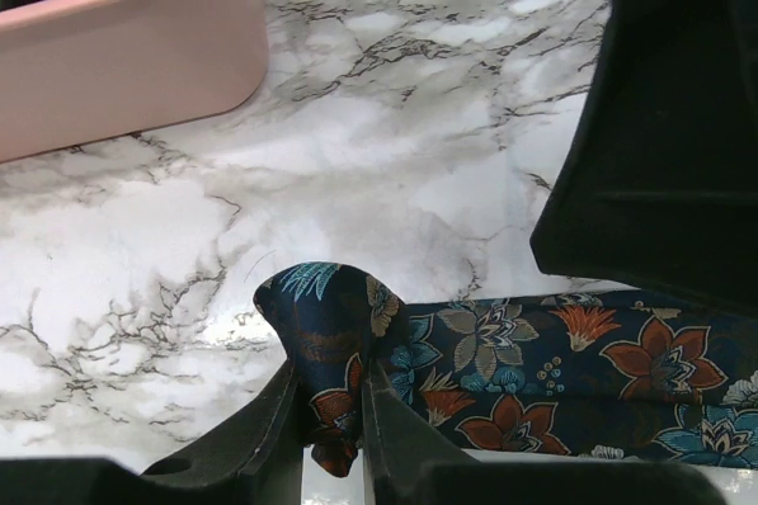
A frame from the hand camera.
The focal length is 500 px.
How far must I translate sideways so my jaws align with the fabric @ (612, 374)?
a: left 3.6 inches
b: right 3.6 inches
b

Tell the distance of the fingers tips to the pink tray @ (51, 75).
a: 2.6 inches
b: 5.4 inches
b

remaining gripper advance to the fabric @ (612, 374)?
0.3 inches

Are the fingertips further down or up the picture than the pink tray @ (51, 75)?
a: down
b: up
a

